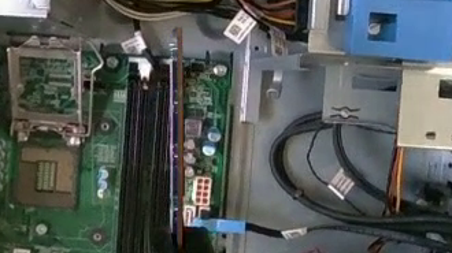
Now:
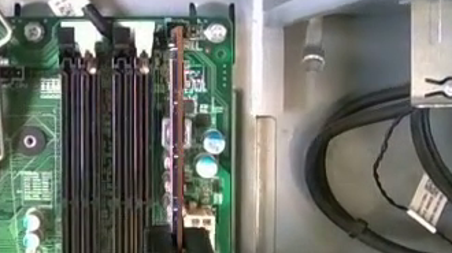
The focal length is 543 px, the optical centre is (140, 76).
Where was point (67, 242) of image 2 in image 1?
[123, 189]
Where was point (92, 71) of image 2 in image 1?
[145, 88]
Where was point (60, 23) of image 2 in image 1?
[128, 58]
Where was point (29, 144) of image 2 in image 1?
[104, 128]
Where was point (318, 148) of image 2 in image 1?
[278, 144]
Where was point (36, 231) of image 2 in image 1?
[105, 179]
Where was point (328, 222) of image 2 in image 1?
[280, 189]
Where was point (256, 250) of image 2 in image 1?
[236, 203]
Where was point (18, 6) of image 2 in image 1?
[102, 44]
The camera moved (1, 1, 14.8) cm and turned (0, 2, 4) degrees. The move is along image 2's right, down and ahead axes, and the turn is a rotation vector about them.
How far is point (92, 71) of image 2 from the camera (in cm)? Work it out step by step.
Same point in image 1: (145, 88)
Lens distortion: small
With the camera's turn undone = (145, 88) rotated by (0, -2, -4) degrees = (127, 88)
Disparity in x = 127 − 92 = 35 px
Pixels from centre = 127 − 140 = -13 px
Depth = (focal length × move right − pixels from centre × move ahead) / disparity = (543 × 1 − (-13) × 14.8) / 35 = (543 − (-192.4)) / 35 = 735.4 / 35 = 21.0 cm
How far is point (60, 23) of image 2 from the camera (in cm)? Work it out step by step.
Same point in image 1: (128, 58)
Lens distortion: small
With the camera's turn undone = (128, 58) rotated by (0, -2, -4) degrees = (108, 60)
Disparity in x = 108 − 60 = 48 px
Pixels from centre = 108 − 140 = -32 px
Depth = (focal length × move right − pixels from centre × move ahead) / disparity = (543 × 1 − (-32) × 14.8) / 48 = (543 − (-473.6)) / 48 = 1016.6 / 48 = 21.2 cm
